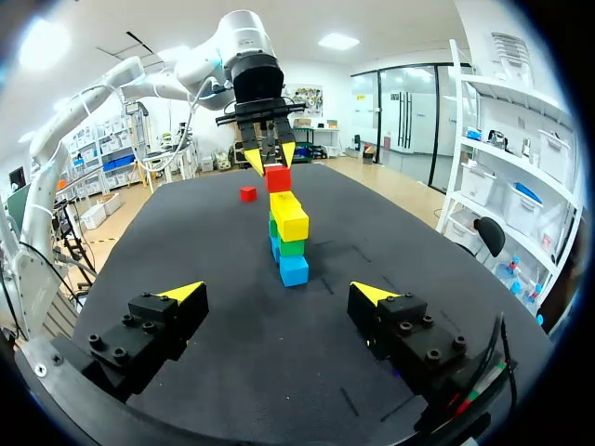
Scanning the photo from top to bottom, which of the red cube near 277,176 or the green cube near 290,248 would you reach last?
the green cube
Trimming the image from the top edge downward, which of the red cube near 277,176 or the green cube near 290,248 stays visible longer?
the green cube
